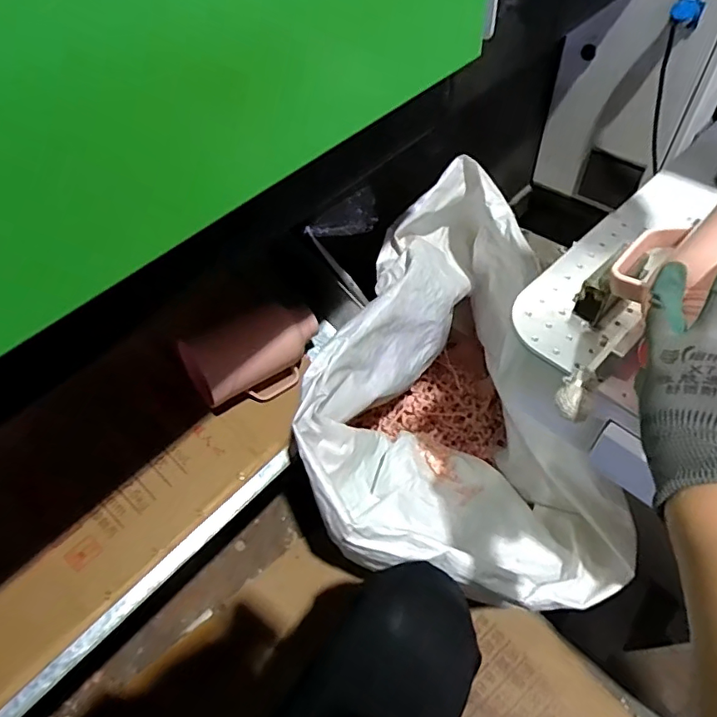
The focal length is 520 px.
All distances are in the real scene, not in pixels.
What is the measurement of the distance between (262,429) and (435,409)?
0.359 meters

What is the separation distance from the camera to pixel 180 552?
0.715 metres

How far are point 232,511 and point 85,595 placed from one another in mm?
274

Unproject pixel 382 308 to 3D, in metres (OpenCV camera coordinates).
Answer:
(0.034, -0.073, 0.760)

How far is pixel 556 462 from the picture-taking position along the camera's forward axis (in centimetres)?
76.4

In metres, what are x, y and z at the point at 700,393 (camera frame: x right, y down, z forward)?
(0.226, 0.023, 0.345)

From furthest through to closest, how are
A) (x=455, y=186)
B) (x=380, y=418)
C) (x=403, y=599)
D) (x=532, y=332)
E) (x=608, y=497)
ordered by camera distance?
1. (x=380, y=418)
2. (x=455, y=186)
3. (x=608, y=497)
4. (x=532, y=332)
5. (x=403, y=599)

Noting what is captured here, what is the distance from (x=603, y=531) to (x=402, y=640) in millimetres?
370

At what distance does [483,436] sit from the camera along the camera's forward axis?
103.6 cm

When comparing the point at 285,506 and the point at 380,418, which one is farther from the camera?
the point at 380,418

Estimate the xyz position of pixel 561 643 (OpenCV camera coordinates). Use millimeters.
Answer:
(323, 455, 835)

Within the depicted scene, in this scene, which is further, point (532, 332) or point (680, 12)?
point (680, 12)

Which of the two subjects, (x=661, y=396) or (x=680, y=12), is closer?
(x=661, y=396)

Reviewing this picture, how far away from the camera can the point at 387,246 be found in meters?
0.952

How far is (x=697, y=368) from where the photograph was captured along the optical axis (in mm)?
349

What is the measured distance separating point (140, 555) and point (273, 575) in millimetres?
228

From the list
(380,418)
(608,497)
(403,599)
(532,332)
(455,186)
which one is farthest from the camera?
(380,418)

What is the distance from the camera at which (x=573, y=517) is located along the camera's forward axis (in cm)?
74.5

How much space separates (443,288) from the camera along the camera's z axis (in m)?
0.892

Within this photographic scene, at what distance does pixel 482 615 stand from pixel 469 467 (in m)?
0.249

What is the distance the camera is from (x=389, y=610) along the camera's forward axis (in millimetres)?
453

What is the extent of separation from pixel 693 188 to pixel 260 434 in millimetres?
744

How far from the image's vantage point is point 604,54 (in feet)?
3.714
